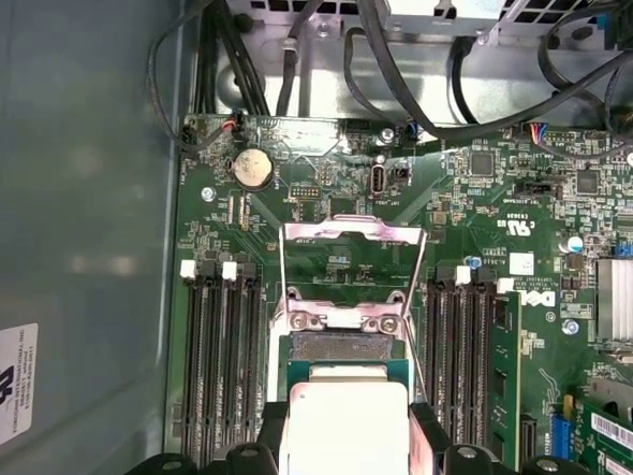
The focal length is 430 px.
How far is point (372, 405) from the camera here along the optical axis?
146 mm

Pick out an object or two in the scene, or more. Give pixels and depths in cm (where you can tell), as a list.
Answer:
- cpu [343,430]: 14.5 cm
- open socket [339,347]

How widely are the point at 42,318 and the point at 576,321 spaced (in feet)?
0.79

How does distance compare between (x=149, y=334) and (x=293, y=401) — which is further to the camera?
(x=149, y=334)

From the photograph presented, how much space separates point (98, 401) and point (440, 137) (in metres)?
0.19

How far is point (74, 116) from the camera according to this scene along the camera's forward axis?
0.14 m

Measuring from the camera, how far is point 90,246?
15.1cm

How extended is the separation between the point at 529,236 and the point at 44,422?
0.743ft

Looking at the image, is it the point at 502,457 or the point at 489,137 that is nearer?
the point at 502,457

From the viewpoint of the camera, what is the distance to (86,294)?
15.0 centimetres

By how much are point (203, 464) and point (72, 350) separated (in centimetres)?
10.8

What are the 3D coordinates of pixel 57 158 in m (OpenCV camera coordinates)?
(-0.080, -0.024, 0.132)

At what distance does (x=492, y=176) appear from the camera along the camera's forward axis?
22.8 centimetres

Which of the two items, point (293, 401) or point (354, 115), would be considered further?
point (354, 115)

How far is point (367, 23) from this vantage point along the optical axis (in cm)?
16.3

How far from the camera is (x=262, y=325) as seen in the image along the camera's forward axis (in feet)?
0.73

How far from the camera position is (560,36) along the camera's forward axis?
0.25 meters

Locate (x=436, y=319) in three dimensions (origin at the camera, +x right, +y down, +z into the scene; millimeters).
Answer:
(62, 43, 219)
